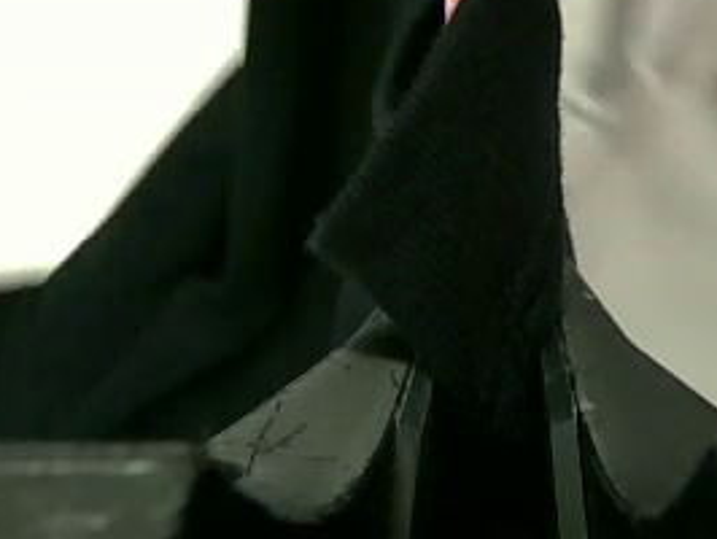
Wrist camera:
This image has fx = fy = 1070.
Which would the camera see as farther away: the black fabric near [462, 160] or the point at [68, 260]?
the point at [68, 260]
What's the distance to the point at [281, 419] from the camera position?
9.2 cm
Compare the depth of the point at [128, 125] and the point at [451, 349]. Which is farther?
the point at [128, 125]
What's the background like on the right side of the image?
It's a pale, greyish-beige, out-of-focus surface.
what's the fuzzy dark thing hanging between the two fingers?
a piece of black fabric
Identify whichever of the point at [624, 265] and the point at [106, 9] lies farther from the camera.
the point at [106, 9]
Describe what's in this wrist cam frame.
A close-up of dark cloth hanging down to a gripper's two scuffed grey fingers, with a bright white patch at upper left and a pale, blurry area on the right.
